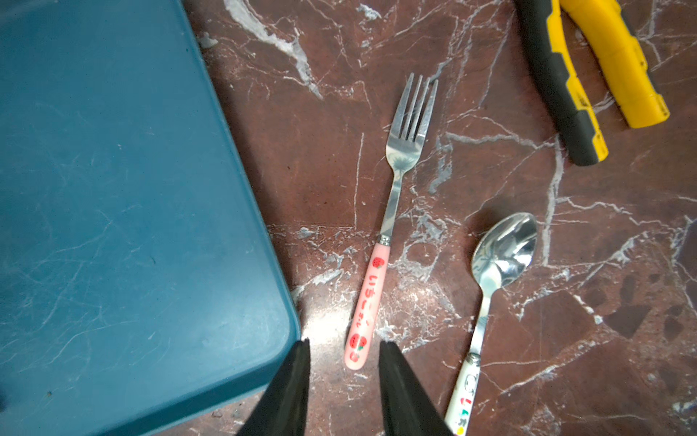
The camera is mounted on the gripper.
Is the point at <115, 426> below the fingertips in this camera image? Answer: yes
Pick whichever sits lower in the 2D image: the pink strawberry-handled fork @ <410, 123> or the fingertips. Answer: the fingertips
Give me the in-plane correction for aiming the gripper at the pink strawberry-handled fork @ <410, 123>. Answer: 4 centimeters right, then 7 centimeters up
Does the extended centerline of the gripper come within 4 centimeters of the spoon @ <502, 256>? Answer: no
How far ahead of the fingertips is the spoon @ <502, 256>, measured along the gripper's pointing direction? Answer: 7 centimeters
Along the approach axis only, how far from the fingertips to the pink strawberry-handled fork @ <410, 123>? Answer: 11 centimeters
